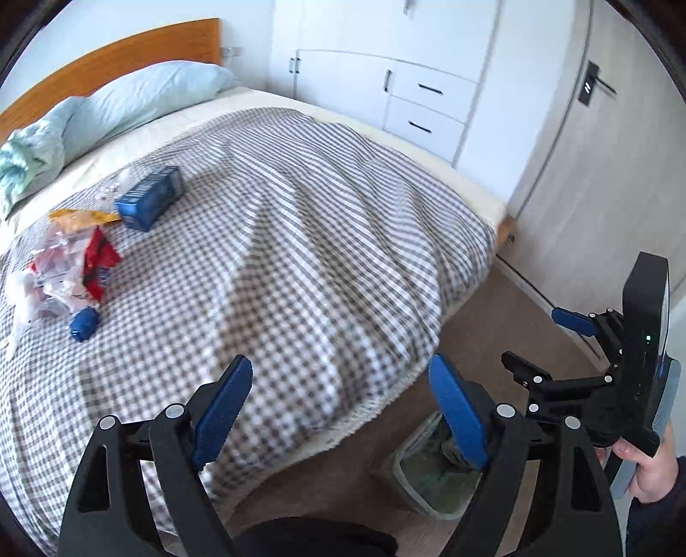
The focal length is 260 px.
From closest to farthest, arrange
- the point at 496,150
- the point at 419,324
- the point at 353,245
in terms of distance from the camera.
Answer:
the point at 419,324 < the point at 353,245 < the point at 496,150

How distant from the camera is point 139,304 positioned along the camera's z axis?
264mm

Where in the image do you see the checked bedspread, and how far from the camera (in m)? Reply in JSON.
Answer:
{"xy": [300, 240], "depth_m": 0.342}

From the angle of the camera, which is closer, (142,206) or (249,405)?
(249,405)

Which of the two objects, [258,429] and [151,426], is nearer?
[151,426]

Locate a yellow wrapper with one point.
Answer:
(81,216)

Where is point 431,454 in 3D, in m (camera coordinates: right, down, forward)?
(0.244, 0.443, 0.572)

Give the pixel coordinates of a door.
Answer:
(600, 150)

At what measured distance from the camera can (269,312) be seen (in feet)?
0.93

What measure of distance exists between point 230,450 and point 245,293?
16.9 cm

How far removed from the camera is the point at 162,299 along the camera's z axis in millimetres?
272

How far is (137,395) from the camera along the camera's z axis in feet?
0.64

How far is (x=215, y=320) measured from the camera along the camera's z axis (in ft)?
0.82

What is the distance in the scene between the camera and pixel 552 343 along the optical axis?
34.35 inches

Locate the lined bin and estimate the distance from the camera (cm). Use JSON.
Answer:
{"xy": [433, 475], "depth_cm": 53.2}

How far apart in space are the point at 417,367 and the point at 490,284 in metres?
0.95

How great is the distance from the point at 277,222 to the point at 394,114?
1120mm

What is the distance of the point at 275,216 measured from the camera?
1.300 ft

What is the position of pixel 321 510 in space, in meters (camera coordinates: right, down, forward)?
(-0.045, 0.550, 0.481)

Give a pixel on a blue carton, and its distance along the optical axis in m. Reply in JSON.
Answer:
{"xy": [149, 197], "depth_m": 0.336}

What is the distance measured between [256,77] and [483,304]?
2259mm

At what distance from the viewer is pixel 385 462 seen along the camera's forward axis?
1.514 feet
